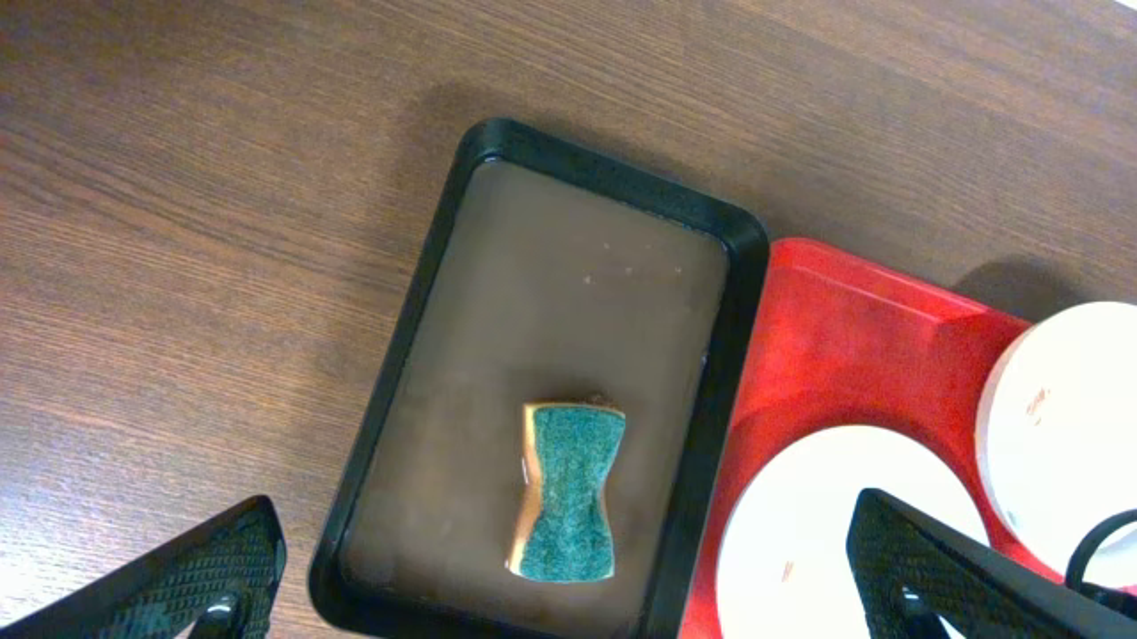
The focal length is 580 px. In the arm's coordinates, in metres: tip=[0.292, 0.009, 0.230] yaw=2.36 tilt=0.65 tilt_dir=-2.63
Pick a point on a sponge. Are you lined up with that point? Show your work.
Sponge: at (562, 552)
Going straight down, the gripper lands at: (484, 447)
Error right in the image ≈ 0.039 m
Error up in the image ≈ -0.052 m
Image right, in the arm's axes = (cos(yaw), sin(yaw)) = (cos(2.36), sin(2.36)) = (-0.710, 0.704)
Image up, in the arm's axes = (-sin(yaw), cos(yaw)) = (-0.704, -0.710)
Move = error right × image right + error up × image up = 0.039 × (-0.710, 0.704) + (-0.052) × (-0.704, -0.710) = (0.009, 0.064) m
Goal = tip + move = (0.292, 0.009) + (0.009, 0.064) = (0.301, 0.073) m
Length of the move = √(0.009² + 0.064²) = 0.065 m
Lined up (within 0.02 m)? 0.065 ≥ 0.02, so no
